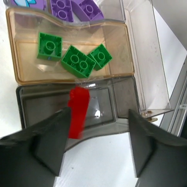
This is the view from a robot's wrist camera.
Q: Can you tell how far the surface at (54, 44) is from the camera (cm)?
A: About 22.0 cm from the camera.
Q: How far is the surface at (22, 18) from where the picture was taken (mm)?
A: I'd estimate 176 mm.
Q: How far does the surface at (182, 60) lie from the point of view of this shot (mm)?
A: The surface at (182, 60) sits about 404 mm away.
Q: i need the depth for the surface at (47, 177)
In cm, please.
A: It's about 9.4 cm away.
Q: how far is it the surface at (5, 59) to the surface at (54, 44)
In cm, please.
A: Approximately 6.8 cm.
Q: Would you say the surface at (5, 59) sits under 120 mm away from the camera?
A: no
